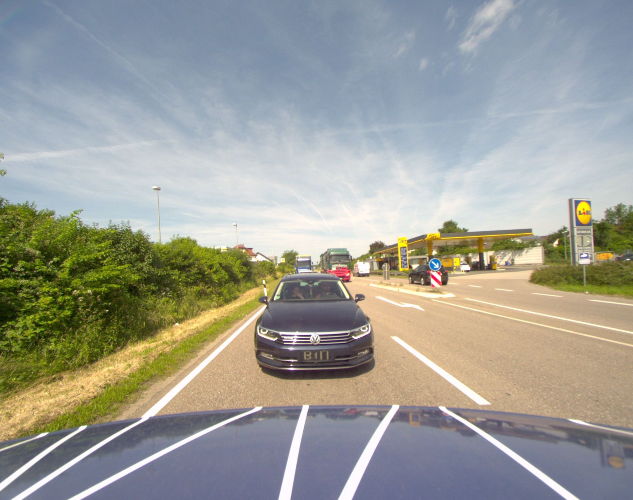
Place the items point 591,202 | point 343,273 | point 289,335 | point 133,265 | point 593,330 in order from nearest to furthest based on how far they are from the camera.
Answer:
1. point 289,335
2. point 593,330
3. point 133,265
4. point 591,202
5. point 343,273

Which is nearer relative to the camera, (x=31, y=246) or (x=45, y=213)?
(x=31, y=246)

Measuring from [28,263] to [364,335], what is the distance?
26.0 feet

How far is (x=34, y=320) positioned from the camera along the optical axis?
5.41 meters

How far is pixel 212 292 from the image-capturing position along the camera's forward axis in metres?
15.0

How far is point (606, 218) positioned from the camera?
6061cm

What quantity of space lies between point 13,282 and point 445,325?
10741mm

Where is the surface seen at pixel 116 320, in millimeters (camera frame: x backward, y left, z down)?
(-7381, 5838, 2061)

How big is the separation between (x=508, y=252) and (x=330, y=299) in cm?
6312

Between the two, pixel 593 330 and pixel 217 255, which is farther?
pixel 217 255

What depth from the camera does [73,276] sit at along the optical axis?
270 inches

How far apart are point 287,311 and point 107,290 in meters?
5.60

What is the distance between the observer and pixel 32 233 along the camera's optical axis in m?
6.43

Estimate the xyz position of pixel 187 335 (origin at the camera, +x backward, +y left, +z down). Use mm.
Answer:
(-6994, 3572, 2344)

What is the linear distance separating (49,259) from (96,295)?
149 cm

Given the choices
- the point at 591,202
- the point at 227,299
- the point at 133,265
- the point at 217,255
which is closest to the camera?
the point at 133,265

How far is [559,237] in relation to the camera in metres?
60.7

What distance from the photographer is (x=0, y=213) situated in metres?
7.21

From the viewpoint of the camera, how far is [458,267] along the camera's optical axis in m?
38.6

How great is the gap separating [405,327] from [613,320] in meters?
5.84

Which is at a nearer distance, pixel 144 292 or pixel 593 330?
pixel 593 330

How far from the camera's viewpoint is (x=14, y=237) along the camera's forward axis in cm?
661

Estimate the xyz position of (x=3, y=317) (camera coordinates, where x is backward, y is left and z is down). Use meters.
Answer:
(-5.21, 6.58, 1.42)
